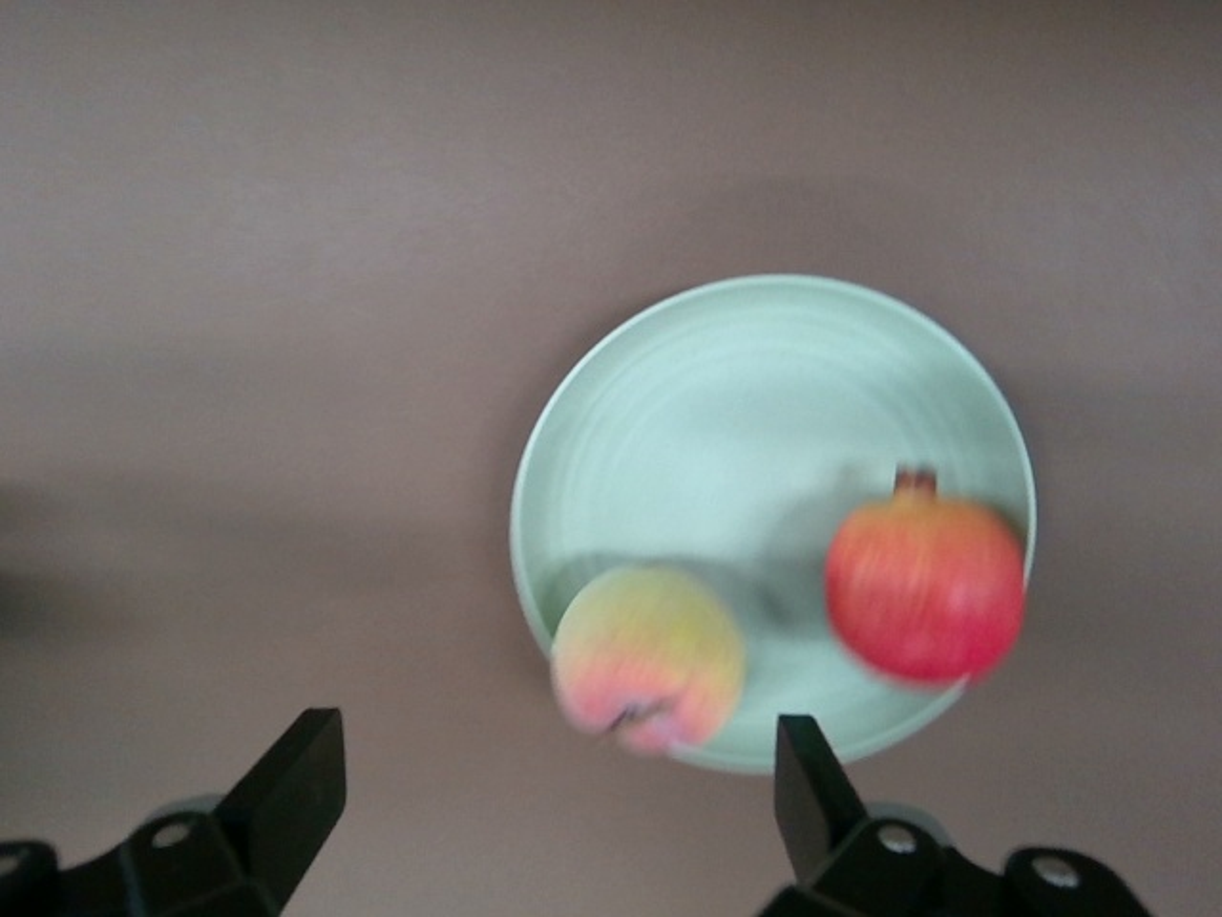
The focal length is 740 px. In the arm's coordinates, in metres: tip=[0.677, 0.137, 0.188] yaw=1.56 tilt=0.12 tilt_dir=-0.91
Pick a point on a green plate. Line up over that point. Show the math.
Green plate: at (715, 438)
Spot straight below the gripper: (625, 514)
Gap right in the picture: about 0.042 m
Gap up in the picture: about 0.036 m
Picture right, in the arm's axes = (cos(yaw), sin(yaw)) = (cos(1.56), sin(1.56)) = (0.011, 1.000)
Picture up, in the arm's axes = (-sin(yaw), cos(yaw)) = (-1.000, 0.011)
Move = gap right * picture right + gap up * picture up = 0.042 * (0.011, 1.000) + 0.036 * (-1.000, 0.011) = (-0.036, 0.042) m
New position = tip + move = (0.677, 0.137) + (-0.036, 0.042) = (0.641, 0.179) m
Length of the move = sqrt((-0.036)^2 + 0.042^2) = 0.055 m
Lined up before the move (within 0.02 m)? 0.055 >= 0.02, so no
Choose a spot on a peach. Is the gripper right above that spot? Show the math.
Peach: at (646, 648)
Spot straight below the gripper: (625, 514)
Gap right in the picture: about 0.012 m
Gap up in the picture: about -0.037 m
Picture right, in the arm's axes = (cos(yaw), sin(yaw)) = (cos(1.56), sin(1.56)) = (0.011, 1.000)
Picture up, in the arm's axes = (-sin(yaw), cos(yaw)) = (-1.000, 0.011)
Move = gap right * picture right + gap up * picture up = 0.012 * (0.011, 1.000) + (-0.037) * (-1.000, 0.011) = (0.037, 0.012) m
New position = tip + move = (0.677, 0.137) + (0.037, 0.012) = (0.714, 0.149) m
Length of the move = sqrt(0.037^2 + 0.012^2) = 0.039 m
Lined up (within 0.02 m)? 0.039 >= 0.02, so no
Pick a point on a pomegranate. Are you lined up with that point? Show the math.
Pomegranate: at (923, 577)
Spot straight below the gripper: (625, 514)
Gap right in the picture: about 0.116 m
Gap up in the picture: about -0.005 m
Picture right, in the arm's axes = (cos(yaw), sin(yaw)) = (cos(1.56), sin(1.56)) = (0.011, 1.000)
Picture up, in the arm's axes = (-sin(yaw), cos(yaw)) = (-1.000, 0.011)
Move = gap right * picture right + gap up * picture up = 0.116 * (0.011, 1.000) + (-0.005) * (-1.000, 0.011) = (0.006, 0.116) m
New position = tip + move = (0.677, 0.137) + (0.006, 0.116) = (0.683, 0.253) m
Length of the move = sqrt(0.006^2 + 0.116^2) = 0.116 m
Lined up (within 0.02 m)? 0.116 >= 0.02, so no
